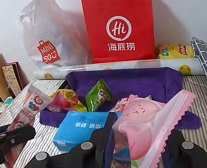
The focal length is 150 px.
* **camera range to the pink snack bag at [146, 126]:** 94 mm
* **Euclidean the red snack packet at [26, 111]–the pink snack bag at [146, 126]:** 166 mm
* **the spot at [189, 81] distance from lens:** 420 mm
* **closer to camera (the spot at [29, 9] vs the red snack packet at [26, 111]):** The red snack packet at [26, 111]
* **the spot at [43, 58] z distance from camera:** 591 mm
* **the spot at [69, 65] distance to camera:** 576 mm
